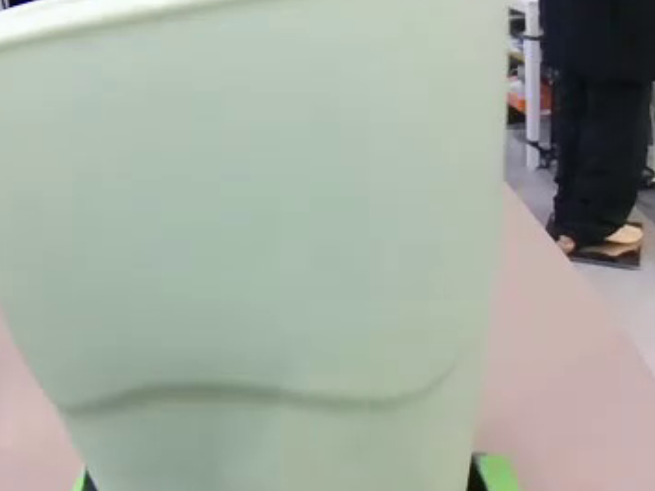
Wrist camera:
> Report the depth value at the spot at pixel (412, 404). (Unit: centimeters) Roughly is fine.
8 cm
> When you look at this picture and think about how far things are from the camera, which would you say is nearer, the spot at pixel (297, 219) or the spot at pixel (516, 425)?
The spot at pixel (297, 219)
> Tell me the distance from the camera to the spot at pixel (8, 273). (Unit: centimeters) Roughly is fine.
7 cm
